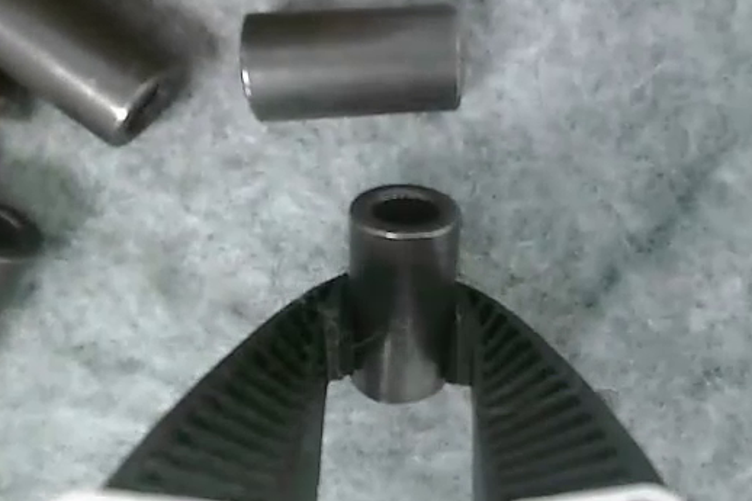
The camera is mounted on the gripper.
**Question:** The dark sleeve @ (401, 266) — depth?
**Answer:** 10.3 cm

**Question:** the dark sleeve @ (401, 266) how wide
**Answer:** 1.8 cm

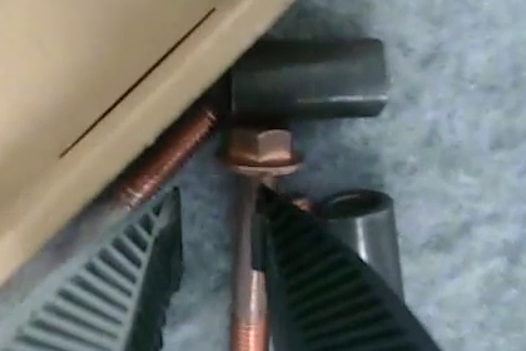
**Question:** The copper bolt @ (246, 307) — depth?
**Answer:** 14.0 cm

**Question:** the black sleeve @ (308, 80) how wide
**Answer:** 1.8 cm

